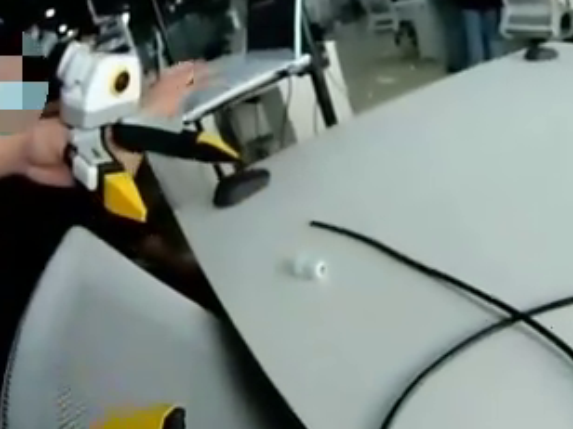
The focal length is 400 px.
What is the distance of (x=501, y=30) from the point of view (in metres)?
2.489

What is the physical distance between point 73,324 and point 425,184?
42.0 cm

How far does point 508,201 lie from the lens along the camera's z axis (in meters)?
0.385

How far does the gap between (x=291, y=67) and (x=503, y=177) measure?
1.421 ft

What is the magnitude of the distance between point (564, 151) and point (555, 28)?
104.67 inches

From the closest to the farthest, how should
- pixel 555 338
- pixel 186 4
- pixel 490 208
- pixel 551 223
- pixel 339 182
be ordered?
pixel 555 338, pixel 551 223, pixel 490 208, pixel 339 182, pixel 186 4

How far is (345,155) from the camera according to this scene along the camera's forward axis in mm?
631

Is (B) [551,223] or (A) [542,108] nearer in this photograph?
(B) [551,223]

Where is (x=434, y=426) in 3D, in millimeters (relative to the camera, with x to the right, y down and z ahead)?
(90, 141, 218)

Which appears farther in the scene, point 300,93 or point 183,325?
point 300,93

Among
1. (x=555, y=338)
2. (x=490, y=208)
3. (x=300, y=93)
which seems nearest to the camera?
(x=555, y=338)

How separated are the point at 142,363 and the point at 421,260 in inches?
10.75

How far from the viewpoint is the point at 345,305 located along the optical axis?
34.7 cm

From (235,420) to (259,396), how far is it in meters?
0.032

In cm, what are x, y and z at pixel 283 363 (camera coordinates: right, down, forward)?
(-0.7, 12.4, 31.6)

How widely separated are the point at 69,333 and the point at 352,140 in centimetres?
54.9

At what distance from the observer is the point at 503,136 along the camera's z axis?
517 millimetres

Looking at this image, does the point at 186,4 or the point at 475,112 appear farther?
the point at 186,4

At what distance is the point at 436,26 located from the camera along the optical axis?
136.26 inches

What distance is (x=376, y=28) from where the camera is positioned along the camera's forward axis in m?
4.500

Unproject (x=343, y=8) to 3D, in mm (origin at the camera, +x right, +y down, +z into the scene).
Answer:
(632, -2845, 4867)

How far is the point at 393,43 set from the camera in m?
4.353

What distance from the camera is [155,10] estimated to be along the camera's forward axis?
1413 mm
